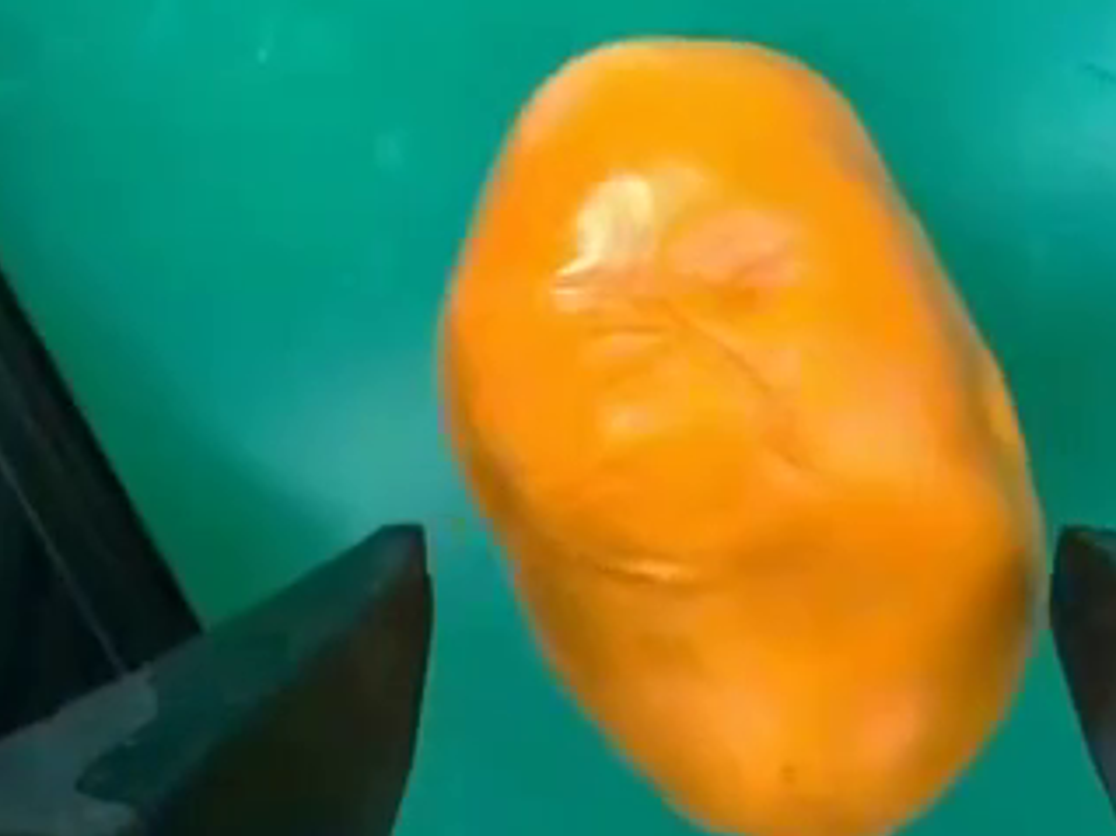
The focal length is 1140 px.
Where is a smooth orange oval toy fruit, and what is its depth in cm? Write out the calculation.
Position in the image: (732, 435)
Endpoints: (567, 64), (914, 817)
Apparent span = sqrt((914 - 567)^2 + (817 - 64)^2) = 829 px
Physical span ≈ 8.7 cm
Distance from the camera = focal length * physical span / apparent span = 1140 * 8.7 / 829 = 12.0 cm
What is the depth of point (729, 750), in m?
0.116
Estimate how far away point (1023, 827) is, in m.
0.182
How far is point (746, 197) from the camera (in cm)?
11.1
